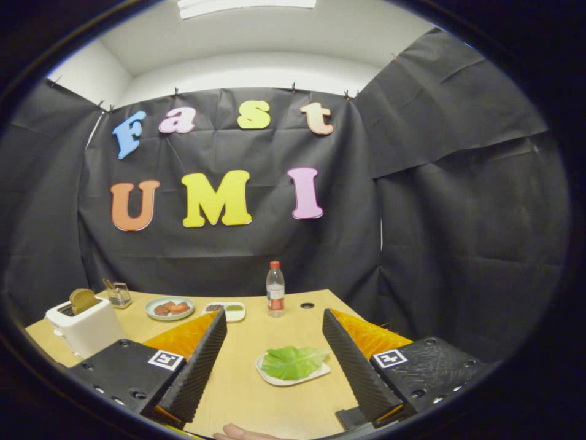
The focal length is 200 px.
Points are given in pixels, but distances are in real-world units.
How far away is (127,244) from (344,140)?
143.0 centimetres

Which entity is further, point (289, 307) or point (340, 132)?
point (340, 132)

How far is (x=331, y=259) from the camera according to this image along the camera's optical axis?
1045 mm

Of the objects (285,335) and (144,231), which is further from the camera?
(144,231)

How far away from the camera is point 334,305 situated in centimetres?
70.4

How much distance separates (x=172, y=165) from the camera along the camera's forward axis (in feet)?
2.96

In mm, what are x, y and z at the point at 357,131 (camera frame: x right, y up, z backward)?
(409, 628, -1071)

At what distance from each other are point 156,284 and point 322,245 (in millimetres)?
943

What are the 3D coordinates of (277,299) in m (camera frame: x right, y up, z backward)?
(-0.051, -0.308, -0.618)

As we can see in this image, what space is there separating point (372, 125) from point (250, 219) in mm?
945

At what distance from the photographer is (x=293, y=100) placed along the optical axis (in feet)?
3.50

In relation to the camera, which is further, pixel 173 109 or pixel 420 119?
pixel 173 109

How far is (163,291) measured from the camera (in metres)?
0.82

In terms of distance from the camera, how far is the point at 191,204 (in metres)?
0.93

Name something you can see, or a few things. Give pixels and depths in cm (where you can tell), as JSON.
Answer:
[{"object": "leafy greens", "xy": [292, 361], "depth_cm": 33.8}, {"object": "round plate", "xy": [169, 308], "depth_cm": 57.7}, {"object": "upright water bottle", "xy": [275, 289]}, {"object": "white toaster", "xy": [88, 327]}, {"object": "wooden desk", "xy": [250, 404]}, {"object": "small glass jar", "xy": [118, 295]}]

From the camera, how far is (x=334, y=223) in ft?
3.46

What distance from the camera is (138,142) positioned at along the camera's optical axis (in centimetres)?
83.3

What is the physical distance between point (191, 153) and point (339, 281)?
1.15 metres
